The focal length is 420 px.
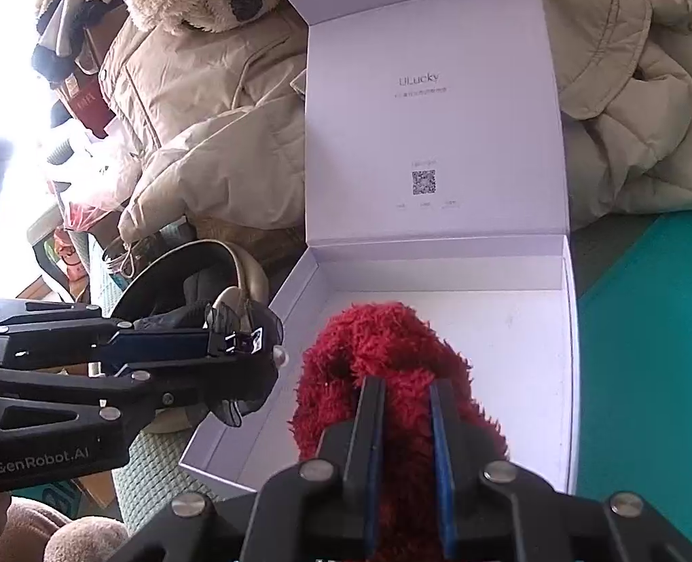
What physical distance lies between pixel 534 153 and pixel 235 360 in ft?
0.83

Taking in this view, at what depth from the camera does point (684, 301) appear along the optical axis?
0.26 meters

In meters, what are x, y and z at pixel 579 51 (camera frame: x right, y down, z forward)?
(0.234, -0.242, 0.335)

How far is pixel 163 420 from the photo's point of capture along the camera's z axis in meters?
0.30

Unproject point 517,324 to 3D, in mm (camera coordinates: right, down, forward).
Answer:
(131, 34, 301)

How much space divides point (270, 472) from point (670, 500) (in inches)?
10.44

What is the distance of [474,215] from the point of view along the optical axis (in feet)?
1.01

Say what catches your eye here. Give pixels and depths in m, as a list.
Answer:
- fluffy red scrunchie (380, 353): 0.135 m
- clip (244, 347): 0.182 m

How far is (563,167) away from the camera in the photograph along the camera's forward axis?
0.27m

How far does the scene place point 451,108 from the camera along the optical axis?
308mm

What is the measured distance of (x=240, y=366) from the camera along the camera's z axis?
17.2 cm

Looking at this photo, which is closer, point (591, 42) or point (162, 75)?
point (591, 42)

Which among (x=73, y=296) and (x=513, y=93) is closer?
(x=513, y=93)

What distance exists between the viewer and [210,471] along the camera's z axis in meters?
0.25

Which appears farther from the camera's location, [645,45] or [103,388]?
[645,45]

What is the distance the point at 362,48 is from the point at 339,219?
0.533 ft

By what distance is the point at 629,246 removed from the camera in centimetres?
32.0

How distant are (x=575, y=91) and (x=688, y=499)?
1.167ft
